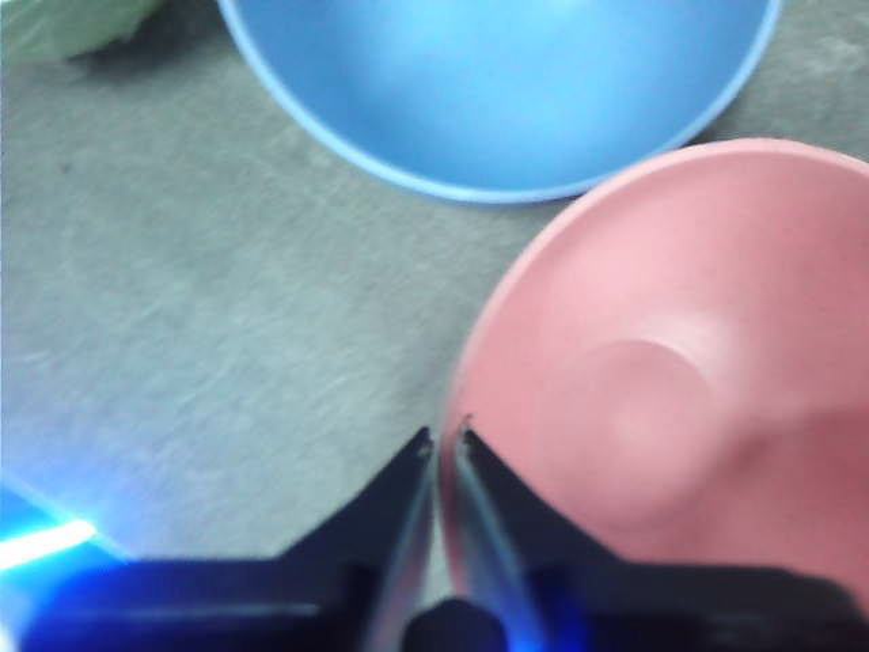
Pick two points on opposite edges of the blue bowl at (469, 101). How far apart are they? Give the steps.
Physical size ≈ 11.4 cm
Edge pixels: (280, 101), (729, 101)
Apparent size = 729 - 280 = 449 px
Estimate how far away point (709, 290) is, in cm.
16.0
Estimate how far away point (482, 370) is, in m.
0.134
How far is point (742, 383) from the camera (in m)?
0.169
